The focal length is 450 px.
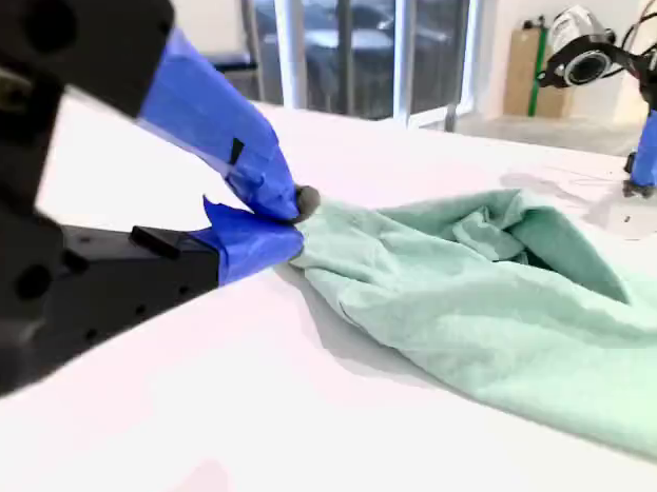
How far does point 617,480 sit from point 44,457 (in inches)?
6.84

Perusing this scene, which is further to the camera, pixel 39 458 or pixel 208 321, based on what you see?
pixel 208 321

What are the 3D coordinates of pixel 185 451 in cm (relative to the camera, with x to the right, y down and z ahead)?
(-4.4, 7.1, 14.9)

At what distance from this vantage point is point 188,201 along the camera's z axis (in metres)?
0.392

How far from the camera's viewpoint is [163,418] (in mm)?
161

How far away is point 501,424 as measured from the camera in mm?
160

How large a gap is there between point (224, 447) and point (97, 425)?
44 mm

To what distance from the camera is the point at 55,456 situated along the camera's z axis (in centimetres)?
14.7

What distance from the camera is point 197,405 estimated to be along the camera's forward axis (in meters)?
0.167

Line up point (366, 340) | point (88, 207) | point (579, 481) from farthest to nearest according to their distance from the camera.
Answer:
point (88, 207) > point (366, 340) > point (579, 481)

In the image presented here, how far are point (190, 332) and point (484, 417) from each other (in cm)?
12.8

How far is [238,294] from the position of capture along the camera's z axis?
0.241m

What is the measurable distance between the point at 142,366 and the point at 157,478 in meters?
0.058

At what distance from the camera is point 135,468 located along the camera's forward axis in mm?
143

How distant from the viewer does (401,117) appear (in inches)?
124.00

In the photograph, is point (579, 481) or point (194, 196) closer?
point (579, 481)

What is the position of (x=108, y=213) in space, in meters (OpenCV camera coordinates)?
(-0.167, -0.028, 0.358)

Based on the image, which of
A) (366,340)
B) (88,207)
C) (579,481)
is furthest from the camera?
(88,207)

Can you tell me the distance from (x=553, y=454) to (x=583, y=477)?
10mm

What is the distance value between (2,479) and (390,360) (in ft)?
0.430

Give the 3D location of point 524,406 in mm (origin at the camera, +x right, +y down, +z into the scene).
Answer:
(70, 63, 162)

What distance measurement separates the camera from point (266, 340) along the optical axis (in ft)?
0.665

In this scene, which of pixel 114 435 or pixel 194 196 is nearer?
pixel 114 435
